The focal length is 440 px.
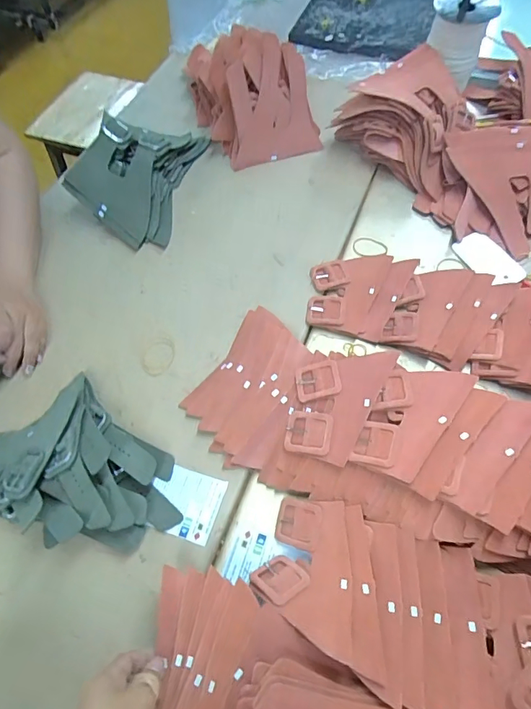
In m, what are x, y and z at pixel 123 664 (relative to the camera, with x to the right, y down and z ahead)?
(-0.115, 0.249, 0.355)

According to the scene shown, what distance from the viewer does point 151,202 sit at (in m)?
0.69

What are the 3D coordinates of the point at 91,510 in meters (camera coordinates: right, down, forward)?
(-0.179, 0.160, 0.452)

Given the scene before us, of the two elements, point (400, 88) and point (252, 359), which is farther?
point (400, 88)

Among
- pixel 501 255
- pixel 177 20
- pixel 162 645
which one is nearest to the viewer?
pixel 162 645

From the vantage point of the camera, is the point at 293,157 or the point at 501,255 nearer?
the point at 501,255

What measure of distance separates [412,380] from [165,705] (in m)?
0.37

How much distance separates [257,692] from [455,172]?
2.291 ft

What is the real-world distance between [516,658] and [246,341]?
42.7cm

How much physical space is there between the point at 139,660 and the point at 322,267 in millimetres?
503

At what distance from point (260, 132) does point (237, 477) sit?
0.57 m

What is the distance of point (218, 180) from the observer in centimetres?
75.1

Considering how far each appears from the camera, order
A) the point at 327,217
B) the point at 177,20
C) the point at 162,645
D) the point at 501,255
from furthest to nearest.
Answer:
the point at 177,20
the point at 327,217
the point at 501,255
the point at 162,645

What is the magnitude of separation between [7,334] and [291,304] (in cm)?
36.9

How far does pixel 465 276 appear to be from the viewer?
60.2 centimetres

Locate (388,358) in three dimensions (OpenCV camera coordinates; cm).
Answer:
(14.0, 0.5, 50.1)

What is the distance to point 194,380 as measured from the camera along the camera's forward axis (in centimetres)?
57.6

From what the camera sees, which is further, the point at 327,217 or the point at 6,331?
the point at 327,217

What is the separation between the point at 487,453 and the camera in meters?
0.43

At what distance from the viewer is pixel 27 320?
22.90 inches

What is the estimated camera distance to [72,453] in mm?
470

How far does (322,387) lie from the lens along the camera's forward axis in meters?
0.51

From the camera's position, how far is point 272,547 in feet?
1.56
